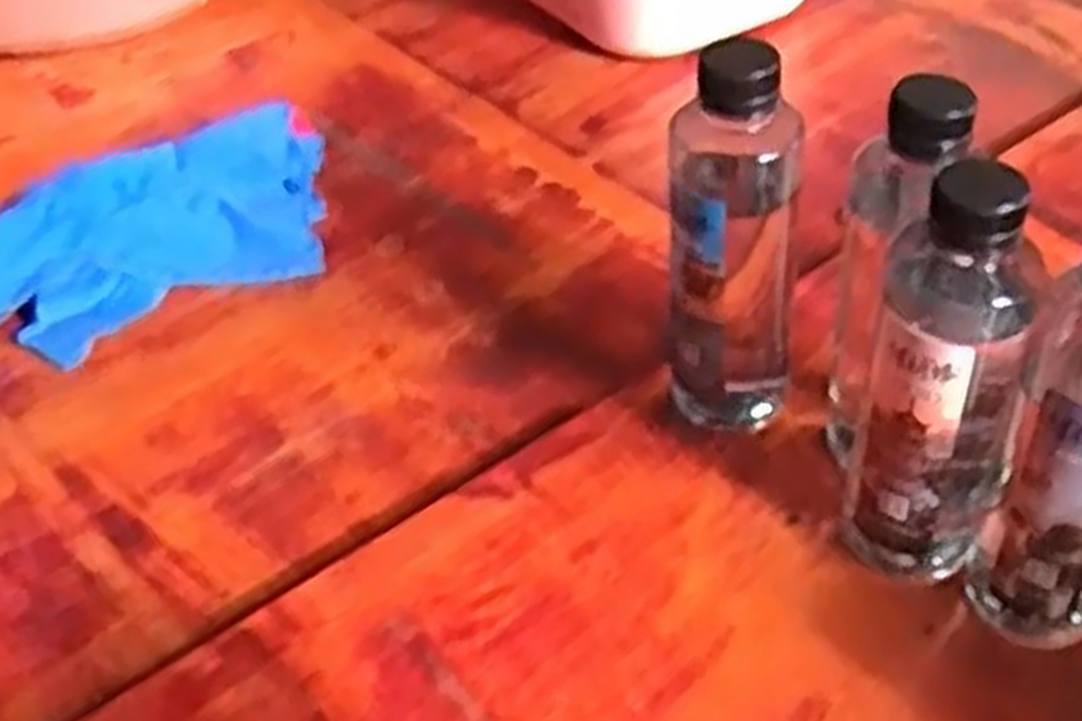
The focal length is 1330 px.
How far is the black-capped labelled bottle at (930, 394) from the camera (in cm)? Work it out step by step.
Opposite edges: (988, 158), (908, 578)
Actual size ≈ 15.9 cm
Size in pixels = √((988 - 908)² + (578 - 158)²) = 428 px
Depth = focal length × actual size / size in pixels = 1330 × 15.9 / 428 = 49.4 cm
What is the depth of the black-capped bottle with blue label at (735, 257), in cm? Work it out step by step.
Opposite edges: (735, 36), (735, 429)
Actual size ≈ 16.6 cm
Size in pixels = 429 - 36 = 393 px
Depth = focal length × actual size / size in pixels = 1330 × 16.6 / 393 = 56.2 cm
